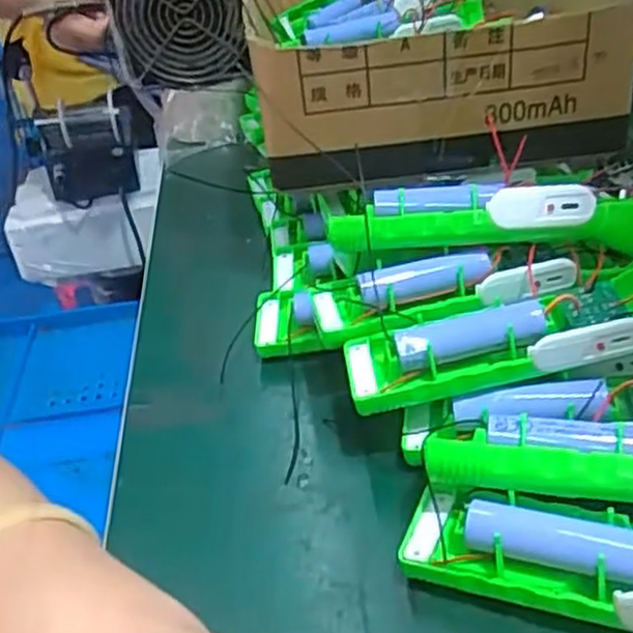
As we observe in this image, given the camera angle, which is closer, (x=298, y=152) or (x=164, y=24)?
(x=298, y=152)

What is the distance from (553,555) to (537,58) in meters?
0.255

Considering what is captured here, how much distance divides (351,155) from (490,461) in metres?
0.208

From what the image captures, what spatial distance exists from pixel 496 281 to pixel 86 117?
0.808 metres

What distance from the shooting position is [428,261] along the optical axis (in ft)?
1.267

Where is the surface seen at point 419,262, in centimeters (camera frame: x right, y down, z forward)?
(5.1, -2.7, 38.7)

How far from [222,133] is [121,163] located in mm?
413

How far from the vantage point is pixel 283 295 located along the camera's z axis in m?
0.453

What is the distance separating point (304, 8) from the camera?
2.163 feet

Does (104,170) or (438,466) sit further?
(104,170)

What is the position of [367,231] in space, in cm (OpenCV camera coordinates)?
(2.5, -4.2, 38.2)

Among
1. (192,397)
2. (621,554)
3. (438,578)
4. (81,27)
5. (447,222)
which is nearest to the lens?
(621,554)

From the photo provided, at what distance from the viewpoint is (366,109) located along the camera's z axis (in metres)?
0.418

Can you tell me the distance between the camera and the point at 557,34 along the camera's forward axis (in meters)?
0.394

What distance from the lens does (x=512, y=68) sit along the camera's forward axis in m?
0.406

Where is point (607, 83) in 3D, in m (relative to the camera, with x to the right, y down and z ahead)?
(0.158, -0.127, 0.413)

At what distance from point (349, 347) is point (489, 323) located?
0.066 meters

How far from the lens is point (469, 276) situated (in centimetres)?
38.0

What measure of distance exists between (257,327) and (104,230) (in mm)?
702

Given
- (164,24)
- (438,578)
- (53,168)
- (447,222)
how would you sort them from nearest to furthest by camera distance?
(438,578) < (447,222) < (164,24) < (53,168)

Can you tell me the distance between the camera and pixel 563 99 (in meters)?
0.418

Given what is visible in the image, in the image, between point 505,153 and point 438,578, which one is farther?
point 505,153

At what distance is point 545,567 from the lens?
28.2 centimetres
